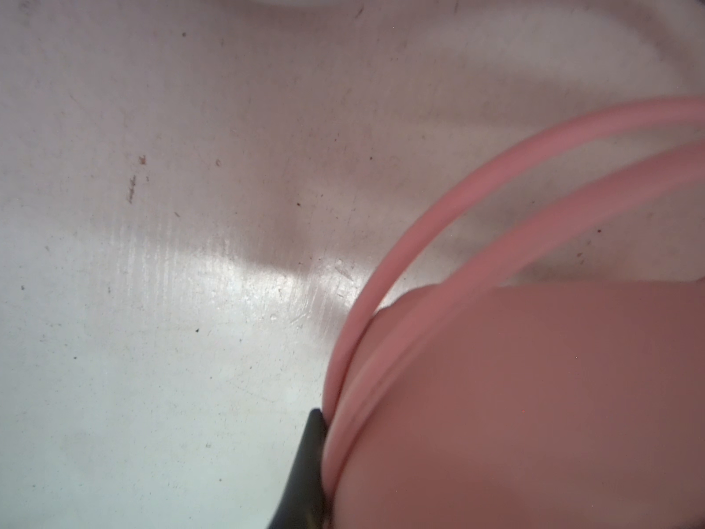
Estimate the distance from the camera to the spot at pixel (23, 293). 4.2 inches.
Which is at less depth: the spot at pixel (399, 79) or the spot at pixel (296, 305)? The spot at pixel (399, 79).
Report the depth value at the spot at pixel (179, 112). 3.8 inches.
